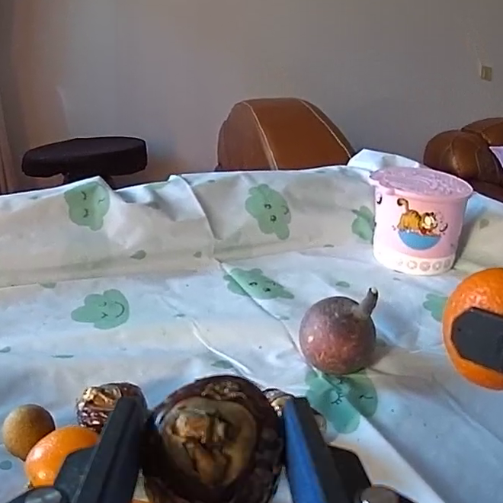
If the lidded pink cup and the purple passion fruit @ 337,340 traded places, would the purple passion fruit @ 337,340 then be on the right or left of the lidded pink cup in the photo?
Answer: right
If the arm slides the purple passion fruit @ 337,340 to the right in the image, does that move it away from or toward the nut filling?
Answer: away from
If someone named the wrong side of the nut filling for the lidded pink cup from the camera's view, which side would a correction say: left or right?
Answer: right
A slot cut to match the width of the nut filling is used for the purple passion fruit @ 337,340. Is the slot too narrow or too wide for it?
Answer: too narrow
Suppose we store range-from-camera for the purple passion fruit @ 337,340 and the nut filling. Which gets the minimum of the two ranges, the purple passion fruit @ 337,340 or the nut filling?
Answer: the nut filling
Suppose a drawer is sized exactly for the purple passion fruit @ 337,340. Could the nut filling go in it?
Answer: yes
